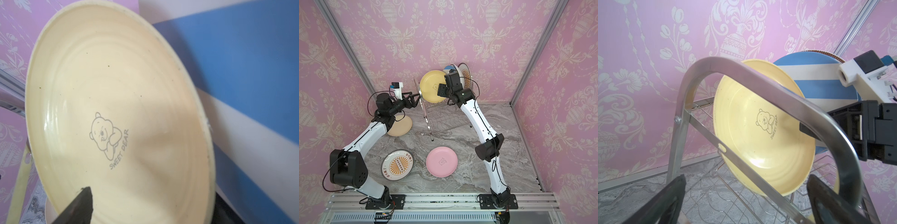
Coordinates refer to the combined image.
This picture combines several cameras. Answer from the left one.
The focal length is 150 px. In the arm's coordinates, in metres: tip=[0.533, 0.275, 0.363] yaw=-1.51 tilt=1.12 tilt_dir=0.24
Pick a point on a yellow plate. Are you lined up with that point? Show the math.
Yellow plate: at (115, 92)
Going straight down, the gripper lands at: (156, 199)
Error right in the picture ≈ -0.018 m
Error up in the picture ≈ 0.068 m
Picture right, in the arm's axes = (cos(yaw), sin(yaw)) = (cos(-1.51), sin(-1.51)) = (0.061, -0.998)
Picture up, in the arm's axes = (-sin(yaw), cos(yaw)) = (0.998, 0.061)
Move = error right × picture right + error up × picture up = -0.018 × (0.061, -0.998) + 0.068 × (0.998, 0.061) = (0.067, 0.022) m
Target = tip + move = (0.533, 0.275) + (0.067, 0.022) = (0.600, 0.297) m
Distance to move = √(0.067² + 0.022²) = 0.071 m
Lined up (within 0.02 m)? 0.071 ≥ 0.02, so no
